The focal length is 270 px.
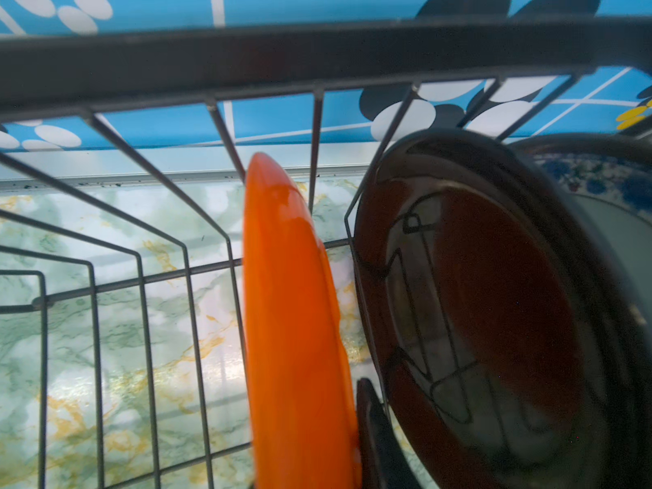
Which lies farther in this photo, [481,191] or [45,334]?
[45,334]

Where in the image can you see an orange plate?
(293, 317)

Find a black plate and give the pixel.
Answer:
(491,296)

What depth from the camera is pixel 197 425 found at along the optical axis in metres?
0.173

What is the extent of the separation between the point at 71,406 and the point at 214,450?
8.9 cm

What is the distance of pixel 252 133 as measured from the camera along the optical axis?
0.213m

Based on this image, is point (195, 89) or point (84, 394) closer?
point (195, 89)

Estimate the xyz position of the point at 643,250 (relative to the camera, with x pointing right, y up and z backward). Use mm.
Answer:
(112, -2, -95)

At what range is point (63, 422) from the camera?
0.164 metres

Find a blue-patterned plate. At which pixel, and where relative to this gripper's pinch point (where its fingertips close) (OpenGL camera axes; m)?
[618,186], offset (0.106, 0.069, -0.003)

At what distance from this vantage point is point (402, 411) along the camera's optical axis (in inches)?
5.94

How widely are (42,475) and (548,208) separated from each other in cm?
26.5

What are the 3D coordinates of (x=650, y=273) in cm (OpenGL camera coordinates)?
(11.3, -1.0, -9.5)

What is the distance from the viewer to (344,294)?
203 millimetres

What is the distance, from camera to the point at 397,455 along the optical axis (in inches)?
2.49

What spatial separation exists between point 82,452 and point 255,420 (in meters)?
0.179

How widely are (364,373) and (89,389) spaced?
0.174 metres

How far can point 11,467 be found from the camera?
157 millimetres

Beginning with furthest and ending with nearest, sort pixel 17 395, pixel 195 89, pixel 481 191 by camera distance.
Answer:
pixel 17 395 > pixel 481 191 > pixel 195 89

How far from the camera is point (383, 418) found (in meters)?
0.075
